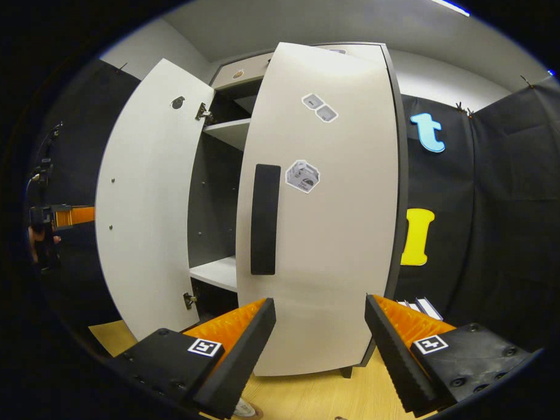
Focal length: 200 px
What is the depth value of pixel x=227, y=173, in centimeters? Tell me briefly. Around 63.0 centimetres.
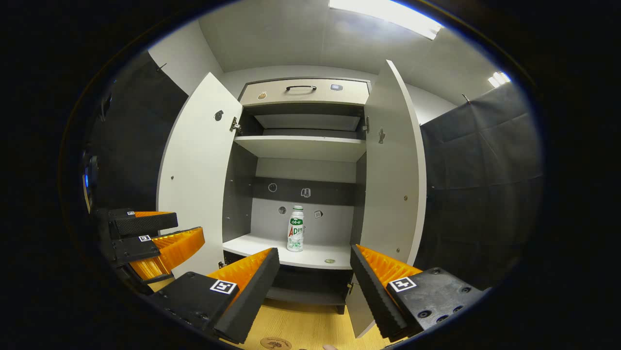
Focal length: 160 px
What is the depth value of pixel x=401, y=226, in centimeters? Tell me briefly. Around 21.2 centimetres.
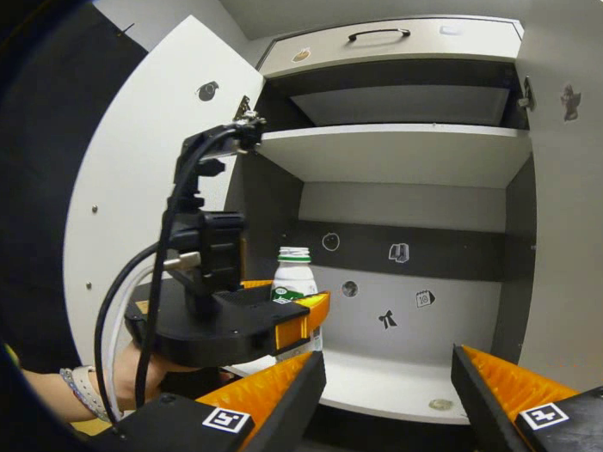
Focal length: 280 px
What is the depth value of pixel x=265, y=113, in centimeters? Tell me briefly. Around 50.8 centimetres.
